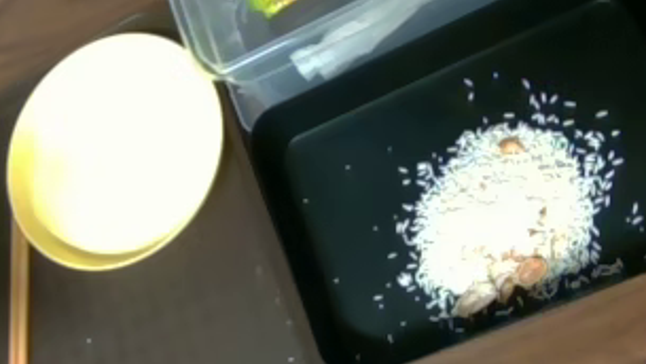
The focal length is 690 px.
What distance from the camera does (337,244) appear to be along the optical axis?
463mm

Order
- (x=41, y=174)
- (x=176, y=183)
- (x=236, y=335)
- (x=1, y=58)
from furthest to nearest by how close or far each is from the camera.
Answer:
(x=1, y=58) → (x=41, y=174) → (x=176, y=183) → (x=236, y=335)

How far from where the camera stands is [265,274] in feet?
1.544

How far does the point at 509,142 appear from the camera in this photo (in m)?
0.448

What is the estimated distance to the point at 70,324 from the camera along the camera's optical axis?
504 mm

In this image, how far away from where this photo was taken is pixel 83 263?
50.1cm

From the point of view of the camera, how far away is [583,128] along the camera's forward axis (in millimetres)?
438

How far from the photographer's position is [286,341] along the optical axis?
1.490ft

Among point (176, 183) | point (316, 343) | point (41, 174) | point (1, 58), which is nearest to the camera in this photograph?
point (316, 343)

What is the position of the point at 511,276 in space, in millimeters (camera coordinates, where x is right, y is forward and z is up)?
(115, 425, -58)

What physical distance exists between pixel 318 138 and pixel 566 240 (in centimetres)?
17.7

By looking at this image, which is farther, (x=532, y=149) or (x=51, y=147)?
(x=51, y=147)

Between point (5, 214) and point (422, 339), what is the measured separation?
34.7 cm

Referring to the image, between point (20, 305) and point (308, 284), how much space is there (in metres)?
0.235

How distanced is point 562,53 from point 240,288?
0.265 m

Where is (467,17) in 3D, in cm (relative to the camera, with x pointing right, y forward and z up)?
(9.3, 45.1, 10.7)

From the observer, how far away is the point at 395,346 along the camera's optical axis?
0.436m

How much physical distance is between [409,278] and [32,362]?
0.290 m

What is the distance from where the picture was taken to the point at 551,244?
1.389 feet

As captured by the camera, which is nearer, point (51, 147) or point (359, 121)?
point (359, 121)

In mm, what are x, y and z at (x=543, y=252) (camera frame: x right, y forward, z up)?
(134, 424, -43)

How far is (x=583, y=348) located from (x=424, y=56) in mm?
209
